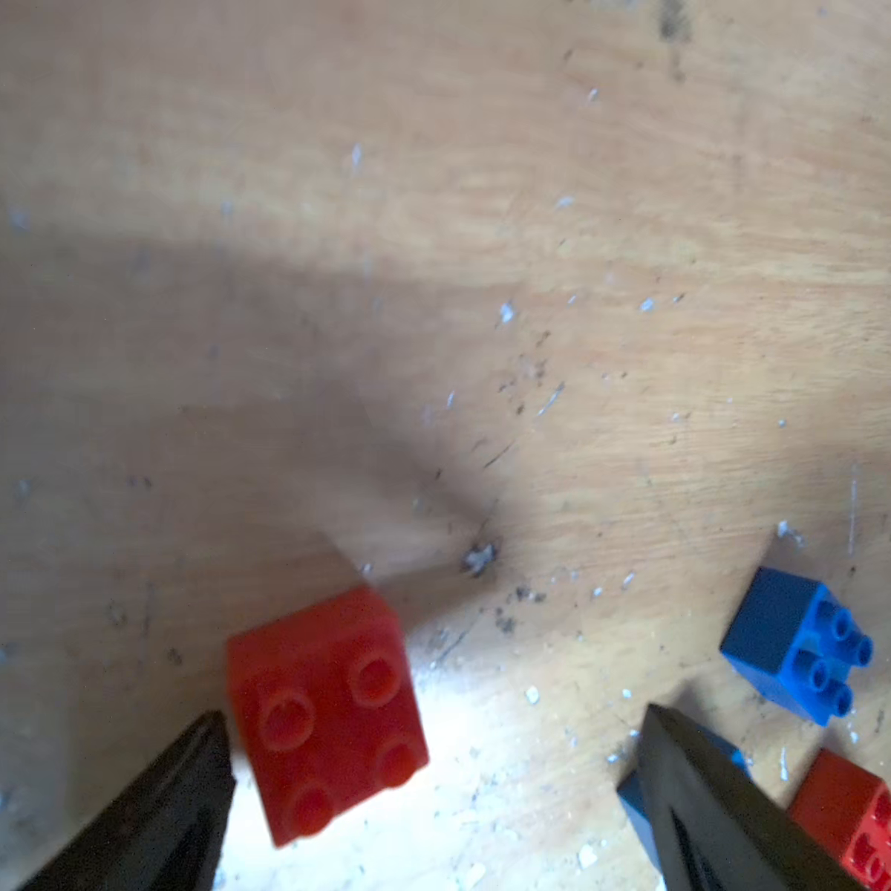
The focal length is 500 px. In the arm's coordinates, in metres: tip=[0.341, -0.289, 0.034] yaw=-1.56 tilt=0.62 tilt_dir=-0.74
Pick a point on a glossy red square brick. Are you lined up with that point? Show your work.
Glossy red square brick: at (327, 714)
Going straight down, the gripper lands at: (427, 733)
Offset right in the picture ≈ -0.019 m
Offset up in the picture ≈ 0.007 m
Picture right, in the arm's axes = (cos(yaw), sin(yaw)) = (cos(-1.56), sin(-1.56)) = (0.011, -1.000)
Picture up, in the arm's axes = (-sin(yaw), cos(yaw)) = (1.000, 0.011)
Move = offset right × picture right + offset up × picture up = -0.019 × (0.011, -1.000) + 0.007 × (1.000, 0.011) = (0.007, 0.019) m
Target = tip + move = (0.341, -0.289) + (0.007, 0.019) = (0.348, -0.270) m
Distance to move = √(0.007² + 0.019²) = 0.02025 m
Lined up (within 0.02 m)? 0.02025 ≥ 0.02, so no
